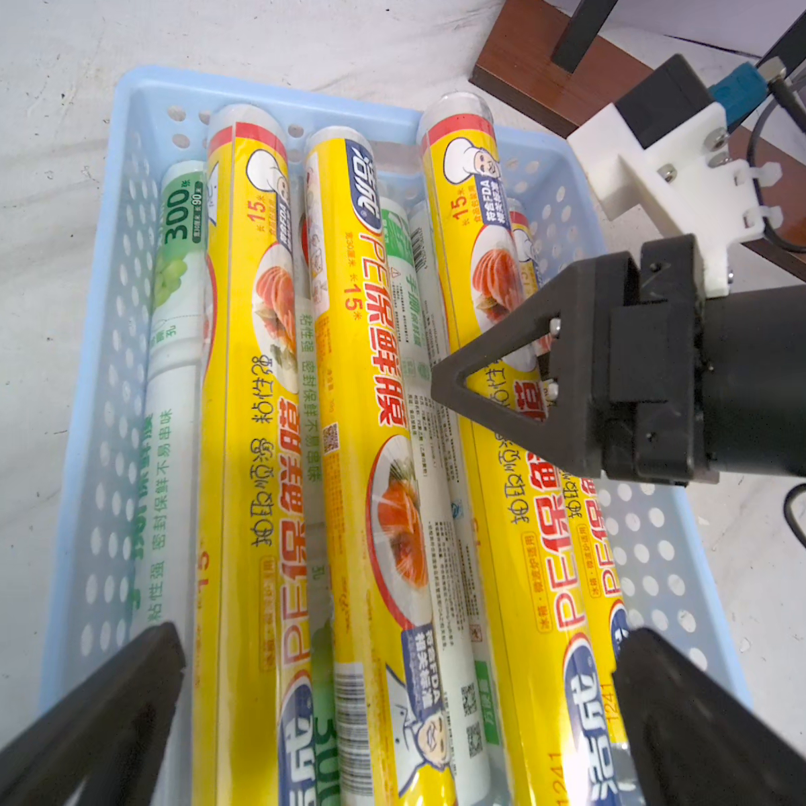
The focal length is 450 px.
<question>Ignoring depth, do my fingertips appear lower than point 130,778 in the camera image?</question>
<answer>No.</answer>
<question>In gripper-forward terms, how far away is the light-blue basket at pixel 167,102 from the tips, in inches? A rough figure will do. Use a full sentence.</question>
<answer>The approach depth from the fingertips to the light-blue basket at pixel 167,102 is about 8 in.</answer>
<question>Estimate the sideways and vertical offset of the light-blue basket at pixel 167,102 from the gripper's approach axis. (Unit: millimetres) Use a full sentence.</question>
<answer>The alignment correction needed for the light-blue basket at pixel 167,102 in gripper coordinates is 119 mm left and 109 mm up.</answer>
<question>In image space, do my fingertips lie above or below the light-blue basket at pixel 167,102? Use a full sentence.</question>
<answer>The fingertips appear below the light-blue basket at pixel 167,102 in the 2D image.</answer>
